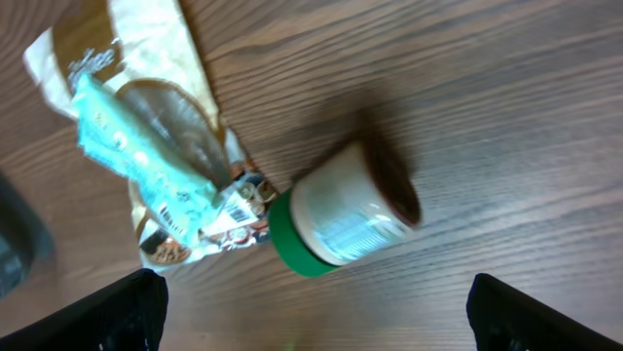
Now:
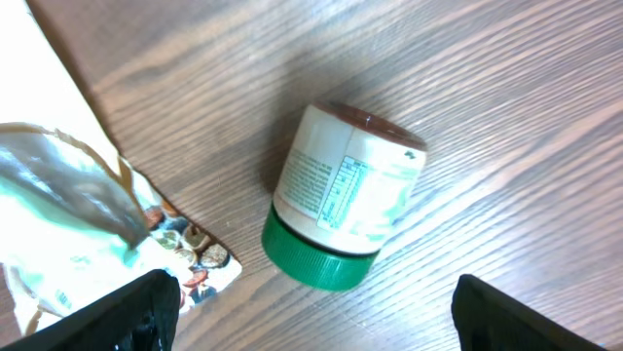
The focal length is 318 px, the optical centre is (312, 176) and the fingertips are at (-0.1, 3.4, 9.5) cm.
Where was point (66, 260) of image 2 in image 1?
[173, 192]
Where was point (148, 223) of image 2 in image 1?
[233, 174]
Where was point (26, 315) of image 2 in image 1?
[138, 217]
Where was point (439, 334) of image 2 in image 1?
[455, 325]
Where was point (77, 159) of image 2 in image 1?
[189, 113]
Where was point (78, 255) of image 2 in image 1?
[182, 192]
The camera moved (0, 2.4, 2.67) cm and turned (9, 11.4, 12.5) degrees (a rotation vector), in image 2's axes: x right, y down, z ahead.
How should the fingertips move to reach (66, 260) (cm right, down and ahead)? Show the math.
In image 1: (173, 192)
Lens distortion: small, but the point shifts too little to triangulate reliably
Estimated depth: about 15.6 cm
Right of the camera: about -12.3 cm
Down from the camera: about 4.2 cm
From the fingertips = (right, down, depth) - fingertips = (-12.3, 4.2, 15.6) - (-0.1, 3.4, 9.5) = (-12.2, 0.8, 6.1) cm
Between the fingers? no
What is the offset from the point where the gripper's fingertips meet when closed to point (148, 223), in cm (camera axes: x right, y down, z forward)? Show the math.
In image 1: (233, 174)
Lens distortion: small
With the camera's turn undone = (233, 174) rotated by (-9, -11.4, -12.5) degrees = (167, 252)
Parallax in y = 252 - 223 = 29 px
Pixels from centre = 252 - 176 = 76 px
Depth = (focal length * move down - pixels from centre * move ahead) / parallax = (318 * 2.4 - 76 * 2.67) / 29 = (763.2 - 202.92) / 29 = 560.28 / 29 = 19.3 cm
Right of the camera: about -10.1 cm
Down from the camera: about 2.9 cm
From the fingertips = (right, down, depth) - fingertips = (-10.1, 2.9, 19.3) - (-0.1, 3.4, 9.5) = (-10.0, -0.5, 9.8) cm
Between the fingers? no
